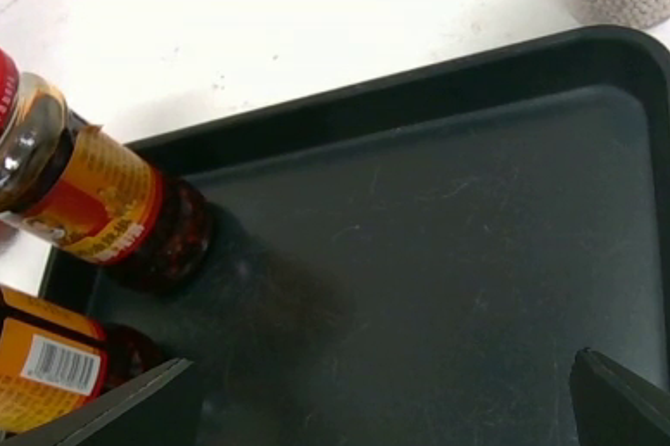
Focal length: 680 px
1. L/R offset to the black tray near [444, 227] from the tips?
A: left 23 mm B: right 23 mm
B
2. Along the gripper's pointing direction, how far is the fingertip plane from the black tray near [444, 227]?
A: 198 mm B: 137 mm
B
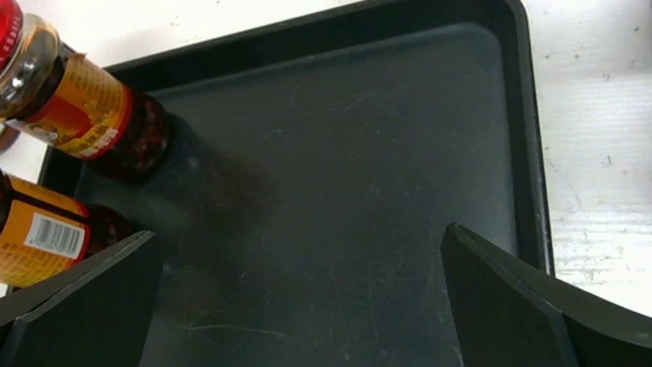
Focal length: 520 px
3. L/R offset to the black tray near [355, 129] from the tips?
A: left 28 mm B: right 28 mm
B
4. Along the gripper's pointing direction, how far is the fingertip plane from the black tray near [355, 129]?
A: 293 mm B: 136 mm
B
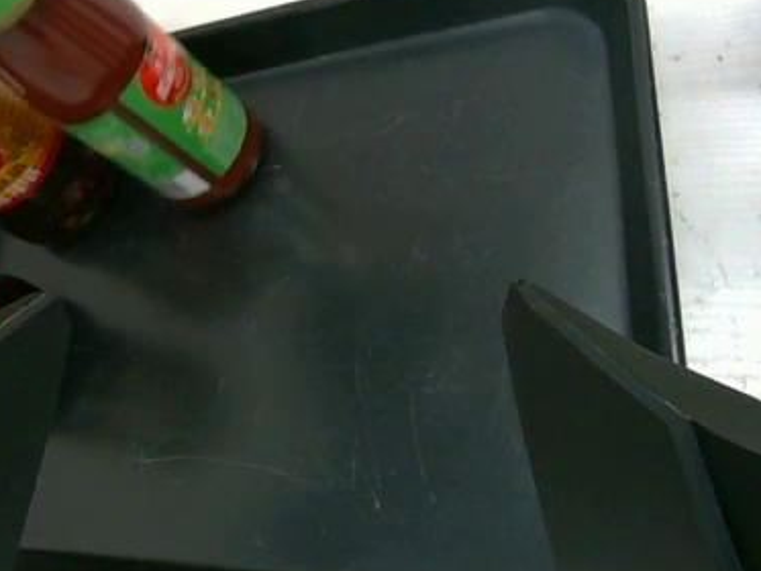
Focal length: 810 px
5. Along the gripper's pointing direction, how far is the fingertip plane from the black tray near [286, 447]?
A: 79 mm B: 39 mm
B
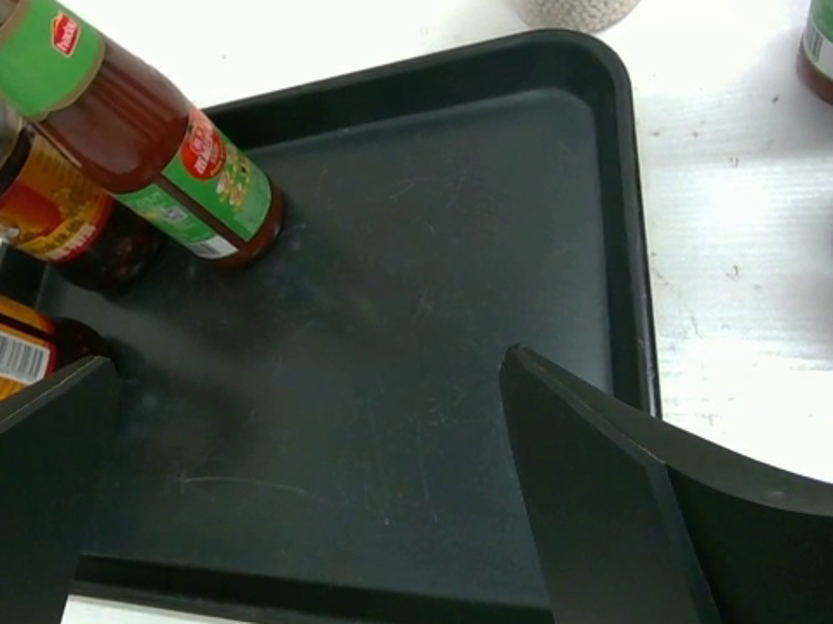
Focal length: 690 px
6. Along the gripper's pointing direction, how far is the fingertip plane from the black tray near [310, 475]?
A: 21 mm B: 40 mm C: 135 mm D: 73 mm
B
